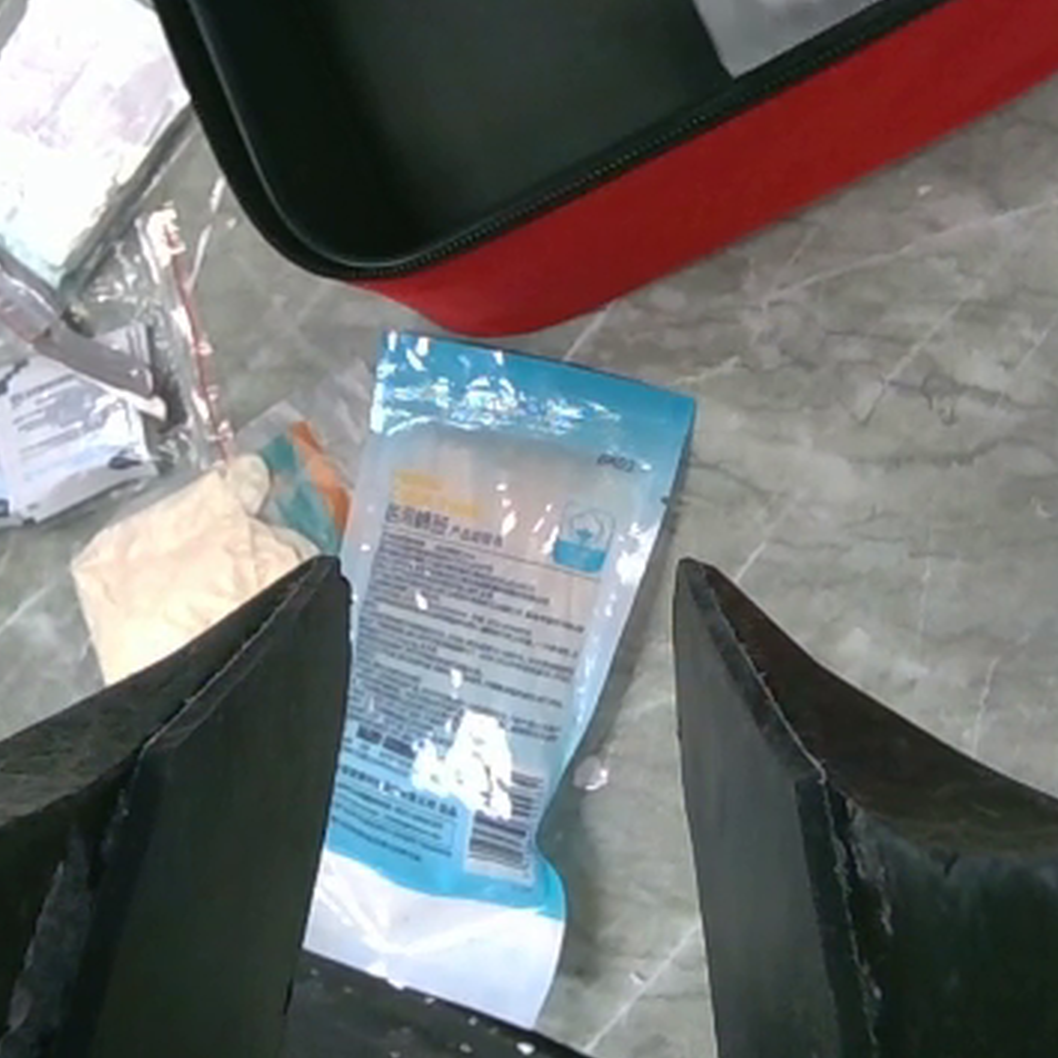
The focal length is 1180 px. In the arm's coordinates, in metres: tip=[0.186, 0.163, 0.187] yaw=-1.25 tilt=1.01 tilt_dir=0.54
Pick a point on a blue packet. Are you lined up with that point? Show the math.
Blue packet: at (515, 473)
Going straight down, the gripper lands at: (752, 572)
Offset right in the picture ≈ -0.064 m
Offset up in the picture ≈ 0.027 m
Picture right, in the arm's axes = (cos(yaw), sin(yaw)) = (cos(-1.25), sin(-1.25)) = (0.315, -0.949)
Picture up, in the arm's axes = (-sin(yaw), cos(yaw)) = (0.949, 0.315)
Move = offset right × picture right + offset up × picture up = -0.064 × (0.315, -0.949) + 0.027 × (0.949, 0.315) = (0.005, 0.069) m
Goal = tip + move = (0.186, 0.163) + (0.005, 0.069) = (0.191, 0.232) m
Distance to move = √(0.005² + 0.069²) = 0.069 m
Lined up (within 0.02 m)? 0.069 ≥ 0.02, so no
